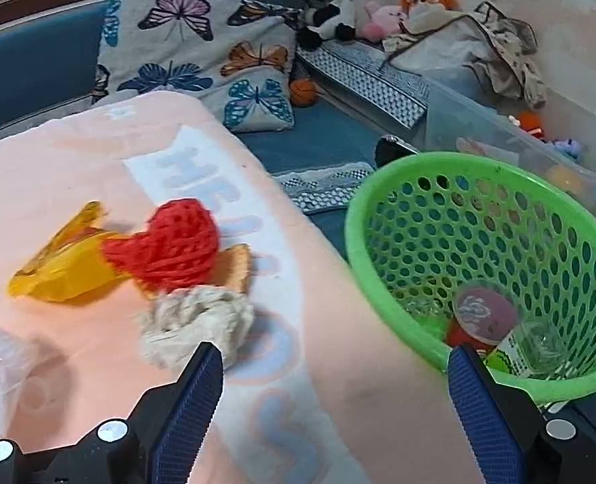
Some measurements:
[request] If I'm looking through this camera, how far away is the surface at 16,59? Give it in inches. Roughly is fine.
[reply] Looks like 35 inches.
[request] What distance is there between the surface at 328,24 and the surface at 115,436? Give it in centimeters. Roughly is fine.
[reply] Around 128 centimeters.
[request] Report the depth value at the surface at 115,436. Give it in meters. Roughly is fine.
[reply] Looks like 0.07 meters.
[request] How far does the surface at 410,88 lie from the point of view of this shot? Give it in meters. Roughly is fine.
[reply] Depth: 0.94 meters.
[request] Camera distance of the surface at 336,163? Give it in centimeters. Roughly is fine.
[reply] It's about 97 centimeters away.
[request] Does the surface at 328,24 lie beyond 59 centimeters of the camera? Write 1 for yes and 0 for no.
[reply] 1
